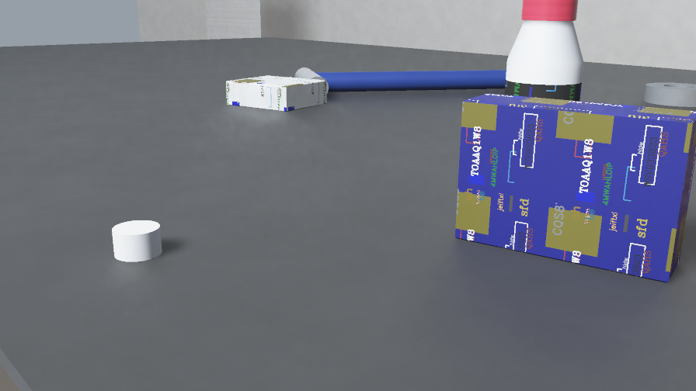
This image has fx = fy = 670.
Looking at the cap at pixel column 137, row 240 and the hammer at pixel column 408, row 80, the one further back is the hammer.
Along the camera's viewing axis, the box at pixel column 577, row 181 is 29.2 centimetres out.
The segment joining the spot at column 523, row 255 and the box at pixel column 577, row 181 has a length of 4.3 centimetres.
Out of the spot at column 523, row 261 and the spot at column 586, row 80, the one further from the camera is the spot at column 586, row 80.
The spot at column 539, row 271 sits 29.3 centimetres from the camera.
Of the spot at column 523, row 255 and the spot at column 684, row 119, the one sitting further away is the spot at column 523, row 255.
